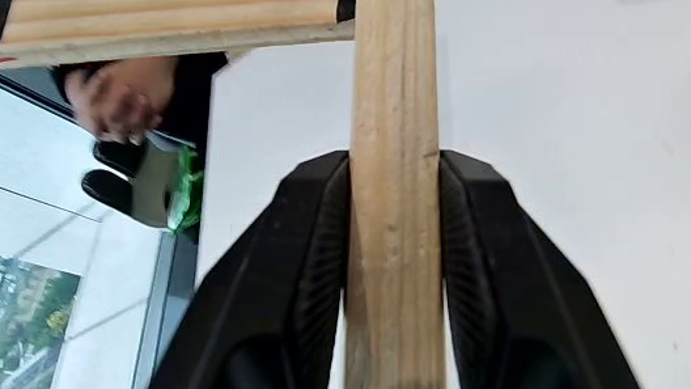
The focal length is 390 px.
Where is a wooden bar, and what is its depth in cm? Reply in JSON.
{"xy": [393, 294], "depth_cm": 8.2}
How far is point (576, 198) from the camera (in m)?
0.181
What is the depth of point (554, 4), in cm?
24.1
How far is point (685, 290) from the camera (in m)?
0.146
